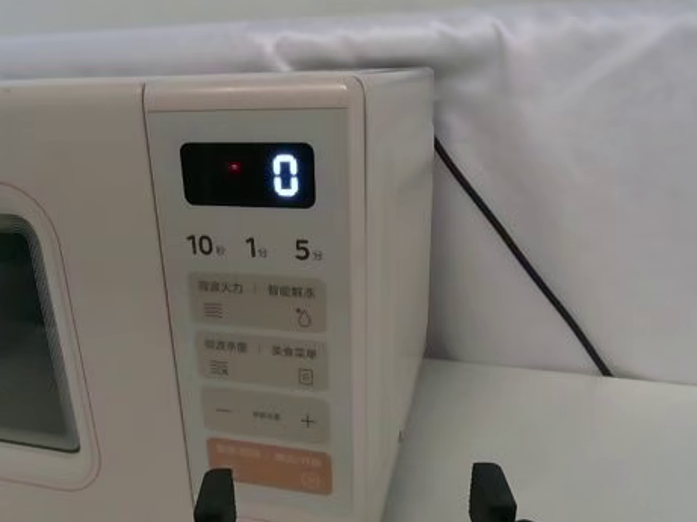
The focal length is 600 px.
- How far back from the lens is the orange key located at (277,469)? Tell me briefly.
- Approximately 26.7 centimeters.
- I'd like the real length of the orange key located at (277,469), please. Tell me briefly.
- About 5.8 centimeters.
